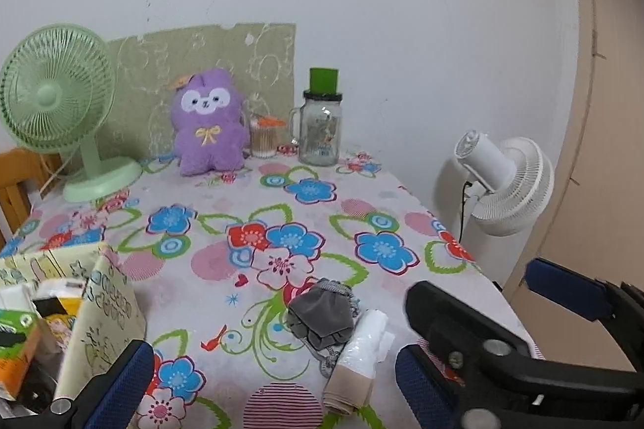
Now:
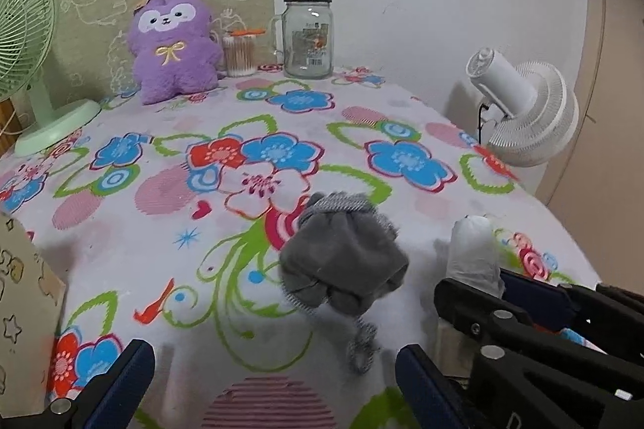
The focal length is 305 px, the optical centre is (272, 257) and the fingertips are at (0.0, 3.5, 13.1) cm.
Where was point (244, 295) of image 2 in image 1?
[270, 338]
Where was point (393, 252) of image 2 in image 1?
[346, 318]
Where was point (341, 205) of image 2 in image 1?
[330, 287]
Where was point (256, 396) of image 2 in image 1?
[276, 392]
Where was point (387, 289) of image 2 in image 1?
[335, 337]
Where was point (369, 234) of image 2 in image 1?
[338, 305]
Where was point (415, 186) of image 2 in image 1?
[386, 270]
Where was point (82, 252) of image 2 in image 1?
[154, 300]
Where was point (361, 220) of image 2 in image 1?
[338, 298]
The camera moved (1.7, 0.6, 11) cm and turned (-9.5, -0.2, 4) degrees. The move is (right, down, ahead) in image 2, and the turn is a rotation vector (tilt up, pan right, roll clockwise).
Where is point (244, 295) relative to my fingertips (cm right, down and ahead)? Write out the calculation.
In image 1: (270, 338)
Lens distortion: small
With the camera's turn undone = (270, 338) rotated by (9.5, 0.2, -4) degrees = (275, 286)
Shift in x = 275 - 244 = 31 px
Pixels from centre = 275 - 272 = 3 px
Depth = (focal length * move right - pixels from centre * move ahead) / shift = (305 * 1.7 - 3 * 11) / 31 = (518.5 - 33) / 31 = 485.5 / 31 = 15.7 cm
Right of the camera = (x - centre x) * depth / focal length = (244 - 272) * 15.7 / 305 = -1.4 cm
Down from the camera = (y - centre y) * depth / focal length = (295 - 257) * 15.7 / 305 = 2.0 cm
Offset = (right, down, depth) - fingertips = (-1.4, 2.0, 15.7) - (0.0, 3.5, 13.1) = (-1.4, -1.5, 2.6) cm
Would the fingertips close on that exact spot? no
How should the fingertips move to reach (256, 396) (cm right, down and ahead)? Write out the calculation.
In image 1: (276, 392)
Lens distortion: small
With the camera's turn undone = (276, 392) rotated by (9.5, 0.2, -4) degrees = (284, 335)
Shift in y = 335 - 396 = -61 px
Pixels from centre = 335 - 257 = 78 px
Depth = (focal length * move down - pixels from centre * move ahead) / shift = (305 * 0.6 - 78 * 11) / (-61) = (183 - 858) / (-61) = -675 / (-61) = 11.1 cm
Right of the camera ~ -0.6 cm
Down from the camera ~ 5.5 cm
Offset = (right, down, depth) - fingertips = (-0.6, 5.5, 11.1) - (0.0, 3.5, 13.1) = (-0.6, 2.0, -2.0) cm
Would the fingertips close on that exact spot? maybe
